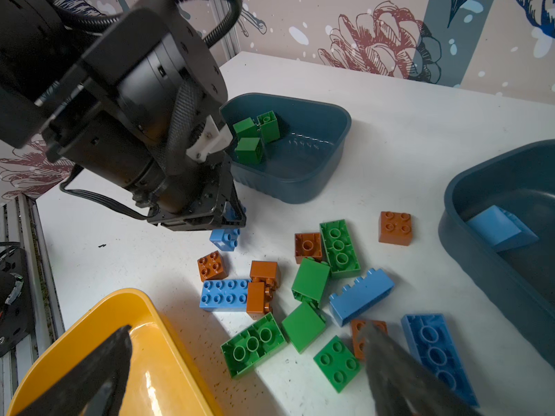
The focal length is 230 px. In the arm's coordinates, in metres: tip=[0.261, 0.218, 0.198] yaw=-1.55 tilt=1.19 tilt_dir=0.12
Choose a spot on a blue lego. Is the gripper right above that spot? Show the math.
Blue lego: at (500, 227)
Going straight down, the gripper lands at: (294, 384)
Error right in the image ~ 0.224 m
Error up in the image ~ 0.108 m
Image right, in the arm's axes = (cos(yaw), sin(yaw)) = (cos(-1.55), sin(-1.55)) = (0.021, -1.000)
Image up, in the arm's axes = (-sin(yaw), cos(yaw)) = (1.000, 0.021)
Move = error right * image right + error up * image up = 0.224 * (0.021, -1.000) + 0.108 * (1.000, 0.021) = (0.113, -0.222) m
Target = tip + move = (0.261, 0.218) + (0.113, -0.222) = (0.374, -0.004) m
Distance to move = sqrt(0.113**2 + (-0.222)**2) = 0.249 m
Lined up (within 0.02 m)? 0.249 >= 0.02, so no
